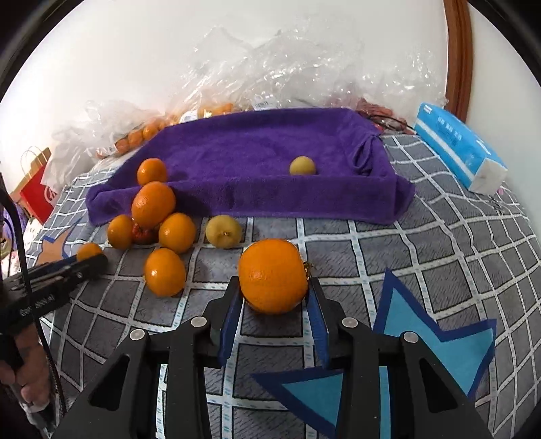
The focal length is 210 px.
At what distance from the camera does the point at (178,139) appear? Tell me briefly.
Measured from the camera, the point at (178,139) is 12.0 inches away.
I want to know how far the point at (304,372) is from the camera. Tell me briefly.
The distance between the lens and the point at (304,372) is 3.6 inches.
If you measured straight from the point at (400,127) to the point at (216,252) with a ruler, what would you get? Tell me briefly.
The distance of the point at (400,127) from the point at (216,252) is about 13.8 inches.
